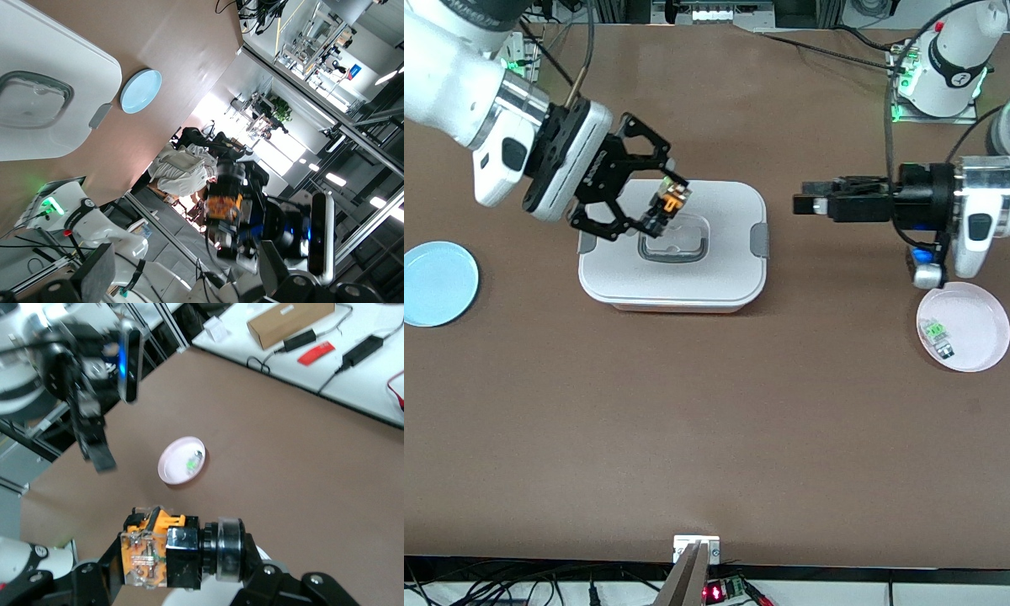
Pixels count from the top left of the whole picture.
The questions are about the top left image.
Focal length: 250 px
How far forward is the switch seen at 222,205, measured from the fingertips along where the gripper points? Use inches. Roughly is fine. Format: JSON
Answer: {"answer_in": 5}
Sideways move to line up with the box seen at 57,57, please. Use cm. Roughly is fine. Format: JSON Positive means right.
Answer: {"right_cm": -21}
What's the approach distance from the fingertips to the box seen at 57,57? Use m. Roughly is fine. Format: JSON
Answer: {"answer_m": 0.22}
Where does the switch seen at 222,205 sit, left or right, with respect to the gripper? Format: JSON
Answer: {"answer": "right"}
